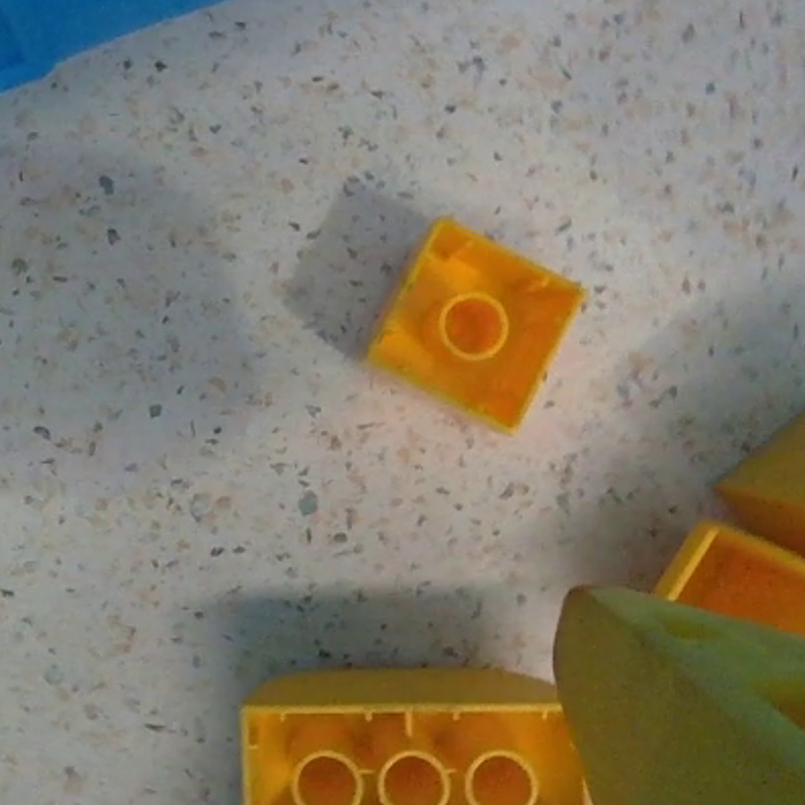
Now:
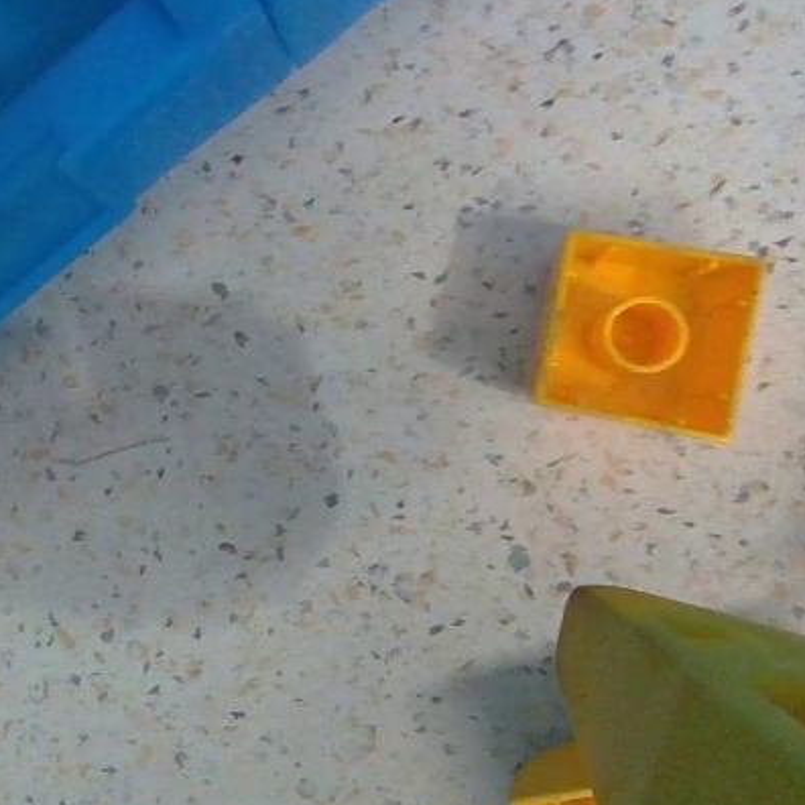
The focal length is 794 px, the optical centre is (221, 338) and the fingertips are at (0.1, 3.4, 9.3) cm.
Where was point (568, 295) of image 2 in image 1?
[420, 275]
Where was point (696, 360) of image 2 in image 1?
[506, 361]
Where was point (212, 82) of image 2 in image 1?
out of view
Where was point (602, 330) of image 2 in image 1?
[439, 315]
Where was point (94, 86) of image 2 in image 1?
out of view
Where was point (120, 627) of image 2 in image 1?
out of view
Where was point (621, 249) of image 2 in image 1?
[475, 246]
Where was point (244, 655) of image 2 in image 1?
[29, 538]
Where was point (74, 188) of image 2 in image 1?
[1, 23]
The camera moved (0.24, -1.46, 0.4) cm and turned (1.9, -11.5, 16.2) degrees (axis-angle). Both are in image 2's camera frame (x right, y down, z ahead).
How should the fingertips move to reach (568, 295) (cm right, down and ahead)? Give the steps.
Match in image 1: (420, 275)
Lens distortion: small
With the camera's turn undone = (420, 275) rotated by (-1.9, 11.5, -16.2) degrees = (573, 218)
Parallax in y = 218 - 295 = -77 px
Pixels from centre = 218 - 338 = -120 px
Depth = (focal length × move down - pixels from centre × move ahead) / parallax = (794 × (-1.46) - (-120) × 0.4) / (-77) = (-1159.24 - (-48)) / (-77) = -1111.24 / (-77) = 14.4 cm
Right of the camera = (x - centre x) × depth / focal length = (568 - 221) × 14.4 / 794 = 6.3 cm
Down from the camera = (y - centre y) × depth / focal length = (295 - 338) × 14.4 / 794 = -0.8 cm
Offset = (right, down, depth) - fingertips = (6.3, -0.8, 14.4) - (0.1, 3.4, 9.3) = (6.2, -4.2, 5.1) cm
Between the fingers? no
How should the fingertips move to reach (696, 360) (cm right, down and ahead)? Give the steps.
Match in image 1: (506, 361)
Lens distortion: small
With the camera's turn undone = (506, 361) rotated by (-1.9, 11.5, -16.2) degrees = (699, 278)
Parallax in y = 278 - 360 = -82 px
Pixels from centre = 278 - 338 = -60 px
Depth = (focal length × move down - pixels from centre × move ahead) / parallax = (794 × (-1.46) - (-60) × 0.4) / (-82) = (-1159.24 - (-24)) / (-82) = -1135.24 / (-82) = 13.8 cm
Right of the camera = (x - centre x) × depth / focal length = (696 - 221) × 13.8 / 794 = 8.3 cm
Down from the camera = (y - centre y) × depth / focal length = (360 - 338) × 13.8 / 794 = 0.4 cm
Offset = (right, down, depth) - fingertips = (8.3, 0.4, 13.8) - (0.1, 3.4, 9.3) = (8.2, -3.0, 4.5) cm
Between the fingers? no
